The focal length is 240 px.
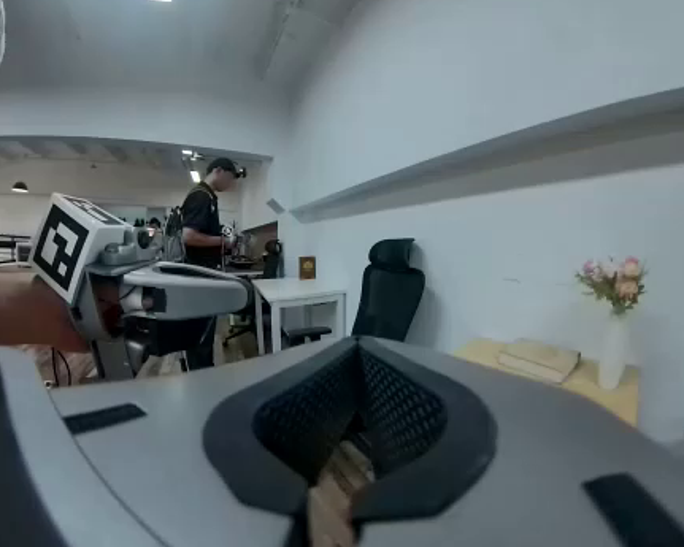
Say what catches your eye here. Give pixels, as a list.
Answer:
- person (203, 238)

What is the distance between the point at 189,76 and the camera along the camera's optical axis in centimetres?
197.2

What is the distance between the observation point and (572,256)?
0.59 m

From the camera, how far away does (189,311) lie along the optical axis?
18.7 cm

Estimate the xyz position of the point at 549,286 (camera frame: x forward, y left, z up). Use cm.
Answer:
(67.3, -71.5, -7.6)

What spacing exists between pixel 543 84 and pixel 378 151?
2.855ft

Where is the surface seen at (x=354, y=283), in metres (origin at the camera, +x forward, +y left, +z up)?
(1.825, -0.095, -0.074)

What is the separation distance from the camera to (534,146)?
627 mm

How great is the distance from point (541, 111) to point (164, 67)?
3.55 meters

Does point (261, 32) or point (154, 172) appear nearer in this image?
point (261, 32)

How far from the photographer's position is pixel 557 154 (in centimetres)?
56.1

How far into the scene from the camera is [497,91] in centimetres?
56.2

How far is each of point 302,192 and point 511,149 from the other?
1924 mm

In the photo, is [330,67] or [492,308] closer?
[492,308]

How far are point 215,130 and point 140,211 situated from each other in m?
3.35

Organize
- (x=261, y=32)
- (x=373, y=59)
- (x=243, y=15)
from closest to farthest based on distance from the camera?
(x=373, y=59), (x=243, y=15), (x=261, y=32)

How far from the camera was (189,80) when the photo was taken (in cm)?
198.2

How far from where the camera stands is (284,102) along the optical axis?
257.6cm
